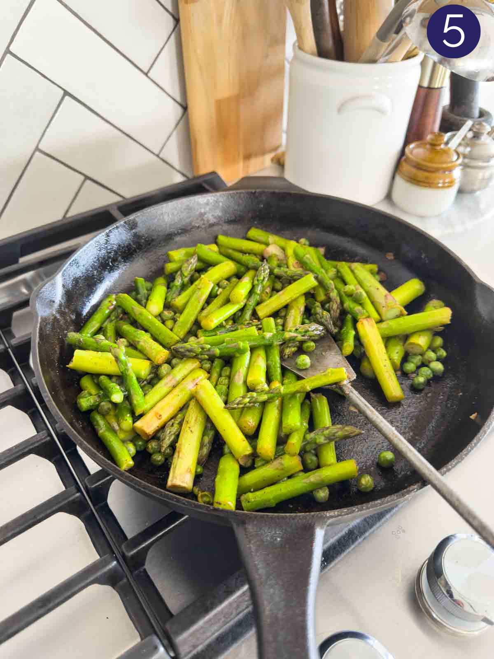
[INFO] true length of the asparagus spear near 290,388 (inches): 3
[INFO] distance from camera to the cut asparagus stalk near 298,485 (inches): 13
[INFO] the cut asparagus stalk near 298,485 actual length (inches): 2
